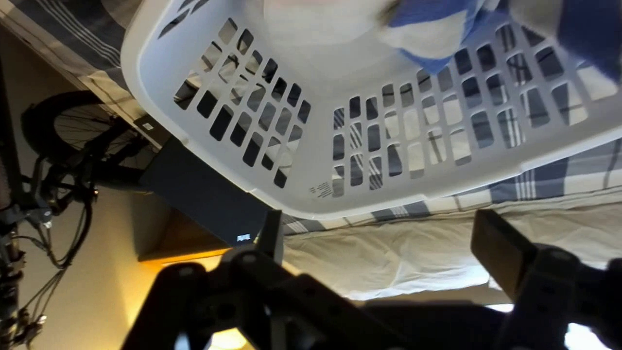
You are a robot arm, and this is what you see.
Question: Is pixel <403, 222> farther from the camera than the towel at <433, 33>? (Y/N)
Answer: Y

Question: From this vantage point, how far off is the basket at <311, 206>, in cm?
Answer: 57.6 centimeters

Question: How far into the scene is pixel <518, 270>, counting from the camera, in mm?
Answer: 127 millimeters

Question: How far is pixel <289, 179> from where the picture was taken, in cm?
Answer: 58.9 centimeters

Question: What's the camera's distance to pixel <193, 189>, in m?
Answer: 0.727 meters

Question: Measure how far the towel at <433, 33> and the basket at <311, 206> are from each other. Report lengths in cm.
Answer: 30.3 centimeters

